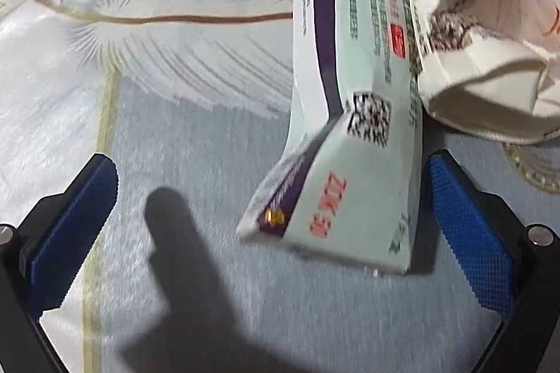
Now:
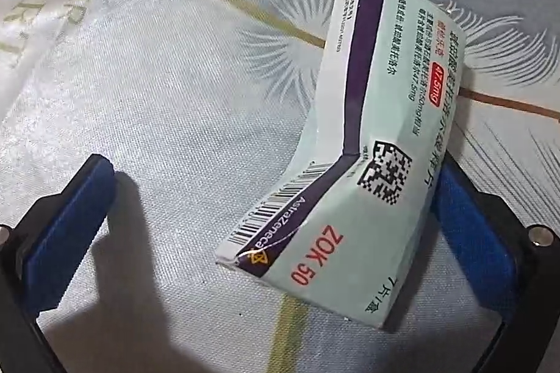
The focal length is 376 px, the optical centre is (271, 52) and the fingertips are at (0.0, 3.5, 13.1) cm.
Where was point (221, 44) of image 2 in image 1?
[55, 43]
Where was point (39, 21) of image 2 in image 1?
out of view
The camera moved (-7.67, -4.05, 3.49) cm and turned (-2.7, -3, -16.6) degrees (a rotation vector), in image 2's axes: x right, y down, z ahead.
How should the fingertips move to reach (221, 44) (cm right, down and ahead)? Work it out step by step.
In image 1: (55, 43)
Lens distortion: too large to triangulate
Depth by eye ≈ 14.1 cm
Right of the camera = (x - centre x) * depth / focal length = (221 - 271) * 14.1 / 376 = -1.9 cm
Down from the camera = (y - centre y) * depth / focal length = (44 - 52) * 14.1 / 376 = -0.3 cm
Offset = (right, down, depth) - fingertips = (-1.9, -0.3, 14.1) - (0.0, 3.5, 13.1) = (-1.9, -3.8, 1.0) cm
Would closing now pinch that exact spot? no
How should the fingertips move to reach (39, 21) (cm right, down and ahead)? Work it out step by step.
In image 1: out of view, so can't triangulate
Depth by eye ≈ 14.9 cm
Right of the camera ≈ -10.6 cm
Down from the camera ≈ -1.5 cm
Offset = (right, down, depth) - fingertips = (-10.6, -1.5, 14.9) - (0.0, 3.5, 13.1) = (-10.6, -5.0, 1.8) cm
Would closing now pinch that exact spot? no
